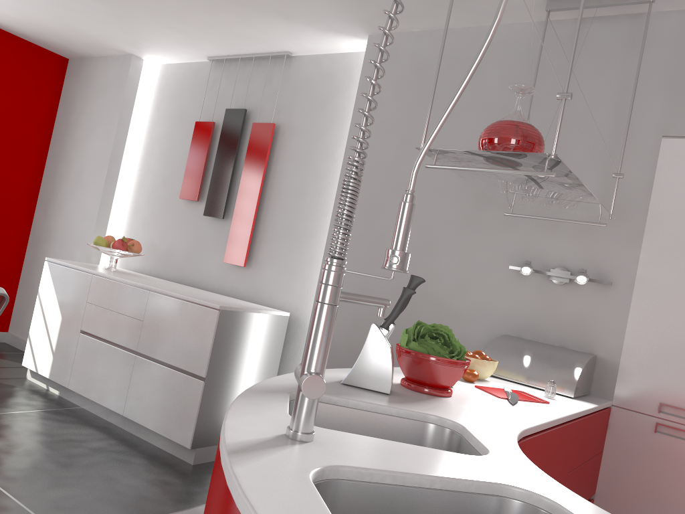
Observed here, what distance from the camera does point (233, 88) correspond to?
433 centimetres

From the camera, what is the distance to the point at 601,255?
2.62 m

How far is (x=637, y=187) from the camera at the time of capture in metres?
2.58

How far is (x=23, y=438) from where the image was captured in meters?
3.12

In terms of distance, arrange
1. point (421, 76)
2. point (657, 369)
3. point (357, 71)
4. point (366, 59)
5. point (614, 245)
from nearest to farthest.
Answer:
point (657, 369), point (614, 245), point (421, 76), point (366, 59), point (357, 71)

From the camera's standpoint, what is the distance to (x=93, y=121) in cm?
500

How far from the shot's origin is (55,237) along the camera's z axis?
507 cm

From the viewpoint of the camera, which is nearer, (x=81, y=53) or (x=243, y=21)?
(x=243, y=21)

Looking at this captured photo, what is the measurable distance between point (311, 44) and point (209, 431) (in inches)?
97.1

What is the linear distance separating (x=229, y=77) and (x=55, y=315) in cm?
211

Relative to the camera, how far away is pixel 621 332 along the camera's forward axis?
253 centimetres

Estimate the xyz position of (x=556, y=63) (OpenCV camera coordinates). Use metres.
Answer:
(1.03, -0.93, 2.86)

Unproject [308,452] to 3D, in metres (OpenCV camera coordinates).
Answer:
(-0.05, 0.31, 0.94)

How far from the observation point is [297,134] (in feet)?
13.1

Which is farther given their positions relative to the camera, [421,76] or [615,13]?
[421,76]

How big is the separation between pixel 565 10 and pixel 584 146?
0.62 m

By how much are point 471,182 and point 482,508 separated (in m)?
1.52

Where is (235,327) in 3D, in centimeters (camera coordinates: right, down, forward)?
(-60, 40, 334)

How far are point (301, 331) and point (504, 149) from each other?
218 cm

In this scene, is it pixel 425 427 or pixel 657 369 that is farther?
pixel 657 369

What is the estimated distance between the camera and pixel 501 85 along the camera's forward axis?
3.00m

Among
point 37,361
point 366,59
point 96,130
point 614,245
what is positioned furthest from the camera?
point 96,130

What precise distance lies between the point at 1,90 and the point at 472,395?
4.83m
